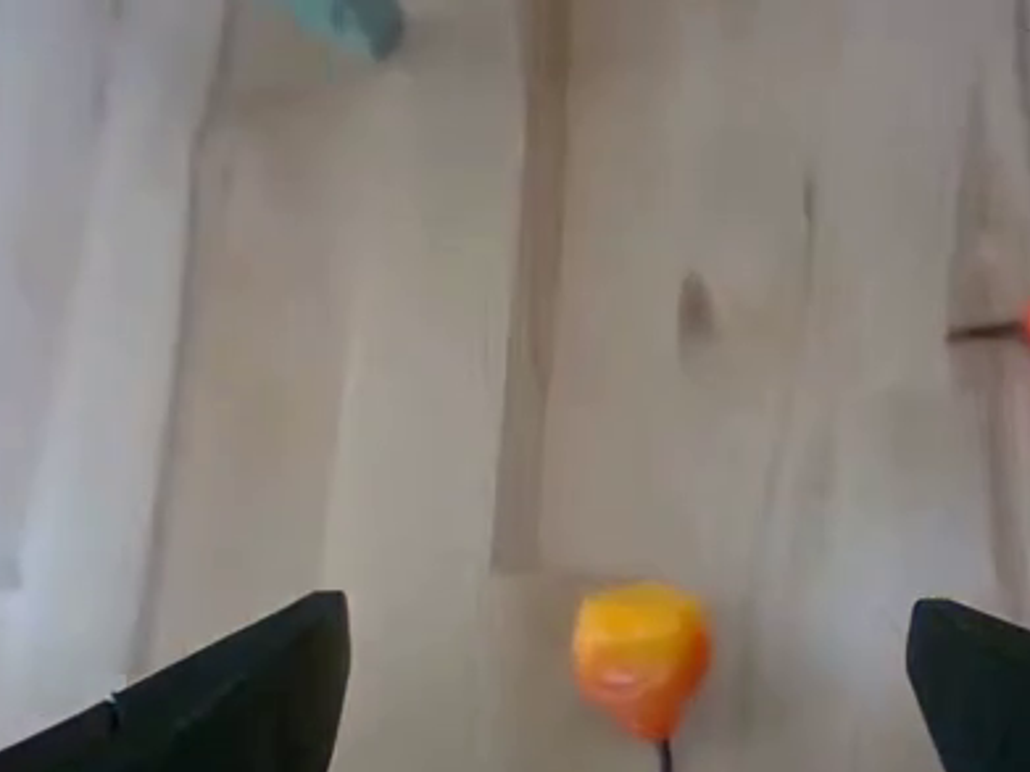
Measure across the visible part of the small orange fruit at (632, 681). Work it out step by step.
Actual span ≈ 2.5 cm
Opposite edges: (572, 664), (691, 698)
Apparent span = √((691 - 572)² + (698 - 664)²) = 124 px
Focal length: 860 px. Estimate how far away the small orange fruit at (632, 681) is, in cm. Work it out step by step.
Depth = focal length · actual span / apparent span = 860 · 2.5 / 124 = 17.3 cm
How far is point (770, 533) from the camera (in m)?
0.198
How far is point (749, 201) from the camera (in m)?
0.217
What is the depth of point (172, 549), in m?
0.223
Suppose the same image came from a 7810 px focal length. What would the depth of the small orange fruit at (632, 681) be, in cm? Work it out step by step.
Depth = focal length · actual span / apparent span = 7810 · 2.5 / 124 = 157.5 cm
